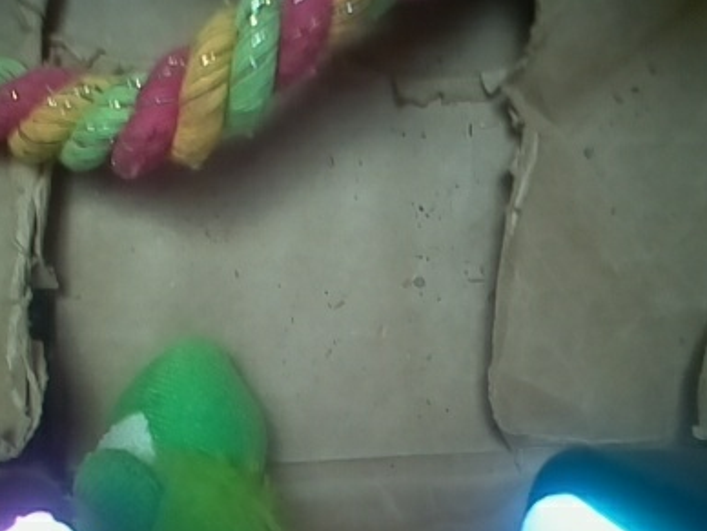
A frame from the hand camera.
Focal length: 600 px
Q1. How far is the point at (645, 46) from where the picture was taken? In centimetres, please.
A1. About 15 cm.

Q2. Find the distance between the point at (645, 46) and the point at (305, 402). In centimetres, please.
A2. About 12 cm.

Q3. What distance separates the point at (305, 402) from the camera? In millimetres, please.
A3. About 144 mm.

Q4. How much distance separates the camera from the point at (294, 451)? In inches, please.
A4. About 6 in.

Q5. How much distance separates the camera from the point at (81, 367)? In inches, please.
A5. About 5 in.

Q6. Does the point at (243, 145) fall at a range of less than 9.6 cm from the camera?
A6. Nope.

